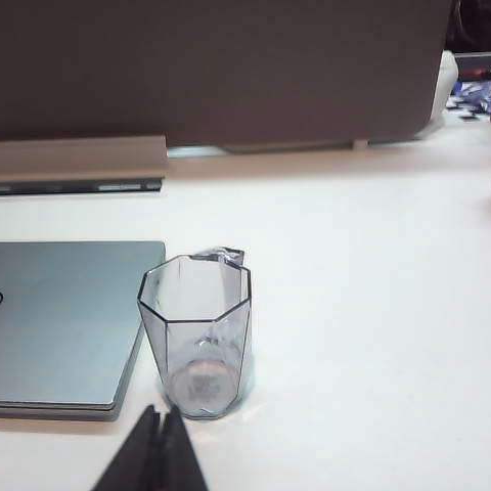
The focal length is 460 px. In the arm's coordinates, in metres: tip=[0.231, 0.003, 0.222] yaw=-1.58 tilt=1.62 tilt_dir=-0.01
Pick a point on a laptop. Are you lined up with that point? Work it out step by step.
Laptop: pixel (13, 329)
Where the gripper would land if it went straight down: below the image
Error right in the image ~ -0.180 m
Error up in the image ~ 0.260 m
Image right, in the arm's axes = (cos(yaw), sin(yaw)) = (cos(-1.58), sin(-1.58)) = (-0.009, -1.000)
Image up, in the arm's axes = (-sin(yaw), cos(yaw)) = (1.000, -0.009)
Move = error right * image right + error up * image up = -0.180 * (-0.009, -1.000) + 0.260 * (1.000, -0.009) = (0.262, 0.178) m
New position = tip + move = (0.231, 0.003) + (0.262, 0.178) = (0.493, 0.181) m
Length of the move = sqrt(0.262**2 + 0.178**2) = 0.317 m
Lined up (within 0.02 m)? 0.317 >= 0.02, so no
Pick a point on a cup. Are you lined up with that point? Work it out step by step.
Cup: pixel (193, 297)
Where the gripper would land if it went straight down: below the image
Error right in the image ~ -0.015 m
Error up in the image ~ 0.241 m
Image right, in the arm's axes = (cos(yaw), sin(yaw)) = (cos(-1.58), sin(-1.58)) = (-0.009, -1.000)
Image up, in the arm's axes = (-sin(yaw), cos(yaw)) = (1.000, -0.009)
Move = error right * image right + error up * image up = -0.015 * (-0.009, -1.000) + 0.241 * (1.000, -0.009) = (0.241, 0.013) m
New position = tip + move = (0.231, 0.003) + (0.241, 0.013) = (0.472, 0.016) m
Length of the move = sqrt(0.241**2 + 0.013**2) = 0.241 m
Lined up (within 0.02 m)? 0.241 >= 0.02, so no
